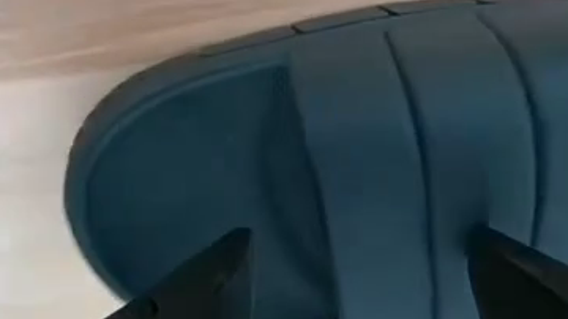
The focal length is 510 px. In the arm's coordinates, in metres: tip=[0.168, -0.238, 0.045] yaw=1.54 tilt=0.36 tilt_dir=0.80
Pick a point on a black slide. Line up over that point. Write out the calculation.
Black slide: pixel (545, 114)
Where the gripper would land: (353, 224)
Gap right in the picture ~ 0.043 m
Gap up in the picture ~ 0.022 m
Picture right, in the arm's axes = (cos(yaw), sin(yaw)) = (cos(1.54), sin(1.54)) = (0.031, 1.000)
Picture up, in the arm's axes = (-sin(yaw), cos(yaw)) = (-1.000, 0.031)
Move = gap right * picture right + gap up * picture up = 0.043 * (0.031, 1.000) + 0.022 * (-1.000, 0.031) = (-0.021, 0.044) m
Target = tip + move = (0.168, -0.238) + (-0.021, 0.044) = (0.147, -0.194) m
Length of the move = sqrt((-0.021)**2 + 0.044**2) = 0.049 m
Lined up before moving (within 0.02 m)? 0.049 >= 0.02, so no
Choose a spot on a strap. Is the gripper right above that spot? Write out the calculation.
Strap: pixel (346, 78)
Where the gripper would land: (353, 224)
Gap right in the picture ~ 0.003 m
Gap up in the picture ~ 0.028 m
Picture right, in the arm's axes = (cos(yaw), sin(yaw)) = (cos(1.54), sin(1.54)) = (0.031, 1.000)
Picture up, in the arm's axes = (-sin(yaw), cos(yaw)) = (-1.000, 0.031)
Move = gap right * picture right + gap up * picture up = 0.003 * (0.031, 1.000) + 0.028 * (-1.000, 0.031) = (-0.028, 0.004) m
Target = tip + move = (0.168, -0.238) + (-0.028, 0.004) = (0.140, -0.234) m
Length of the move = sqrt((-0.028)**2 + 0.004**2) = 0.028 m
Lined up (within 0.02 m)? 0.028 >= 0.02, so no
